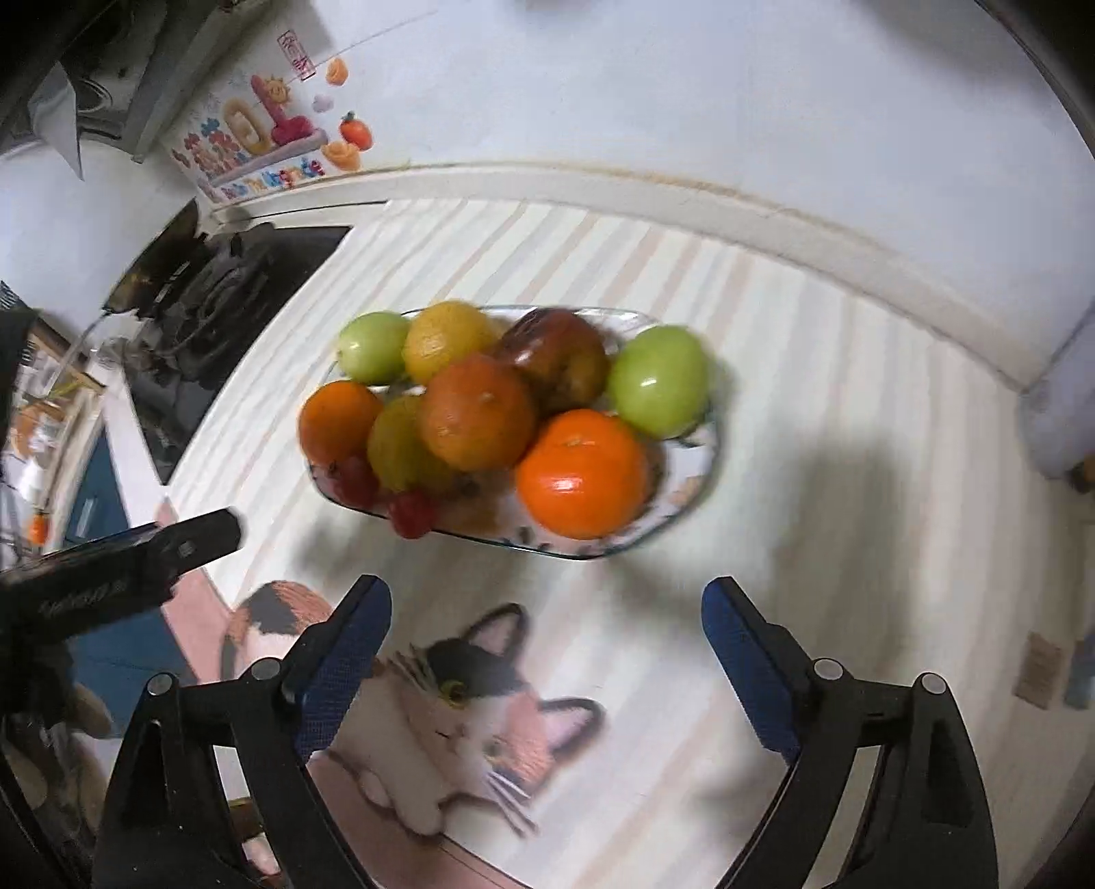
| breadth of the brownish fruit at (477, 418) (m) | 0.053 |
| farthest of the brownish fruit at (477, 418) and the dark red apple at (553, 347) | dark red apple |
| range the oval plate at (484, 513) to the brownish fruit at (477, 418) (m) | 0.077 |
